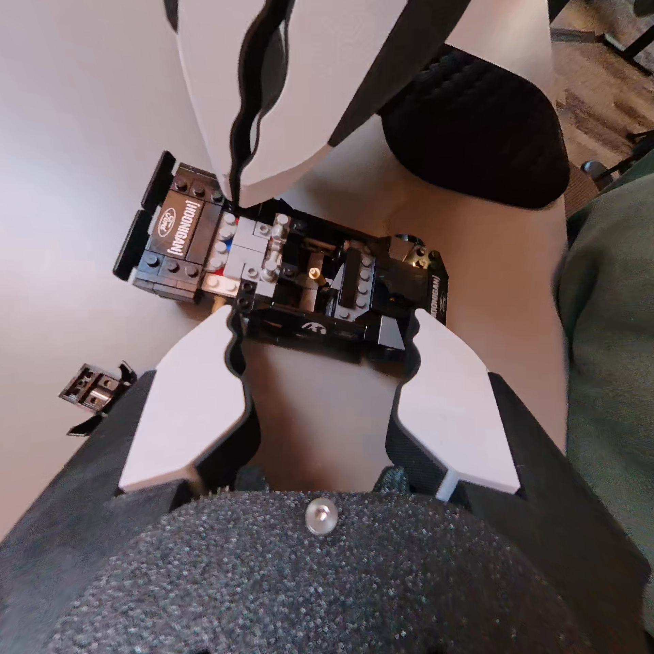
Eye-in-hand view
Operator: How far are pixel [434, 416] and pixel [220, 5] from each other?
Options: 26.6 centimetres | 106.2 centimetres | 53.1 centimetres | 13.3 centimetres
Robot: 13.3 centimetres
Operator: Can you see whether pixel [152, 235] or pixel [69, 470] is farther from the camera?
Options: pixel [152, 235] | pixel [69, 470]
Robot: pixel [152, 235]
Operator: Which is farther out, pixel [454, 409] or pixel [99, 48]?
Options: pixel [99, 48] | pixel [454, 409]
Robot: pixel [99, 48]
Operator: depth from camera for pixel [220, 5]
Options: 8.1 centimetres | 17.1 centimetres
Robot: 8.1 centimetres
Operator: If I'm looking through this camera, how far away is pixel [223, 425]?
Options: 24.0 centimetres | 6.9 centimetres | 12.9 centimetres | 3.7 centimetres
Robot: 6.9 centimetres
